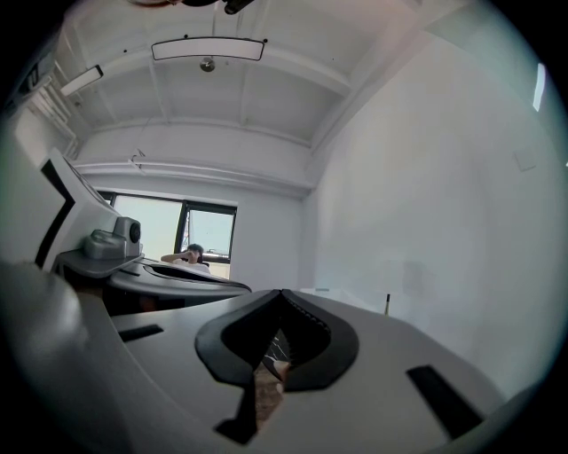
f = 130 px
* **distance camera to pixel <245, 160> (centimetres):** 191.0
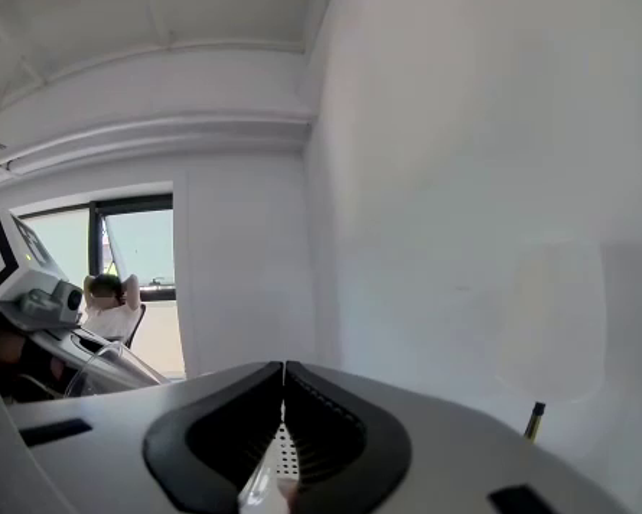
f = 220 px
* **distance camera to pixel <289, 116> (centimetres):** 120.4
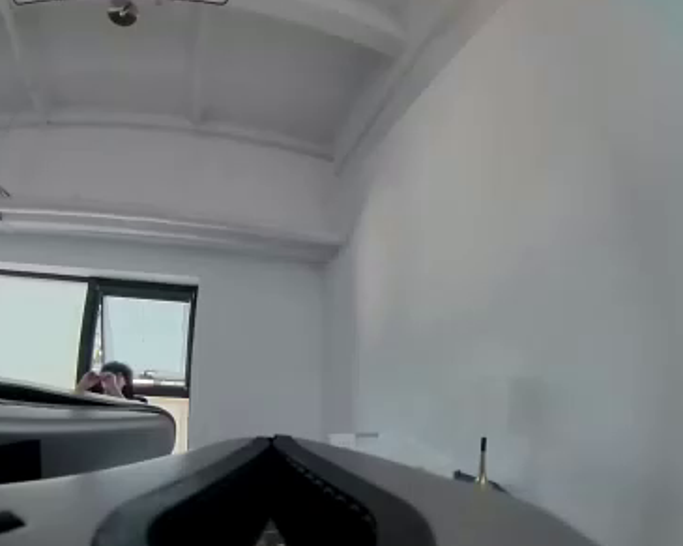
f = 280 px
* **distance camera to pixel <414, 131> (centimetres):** 146.5
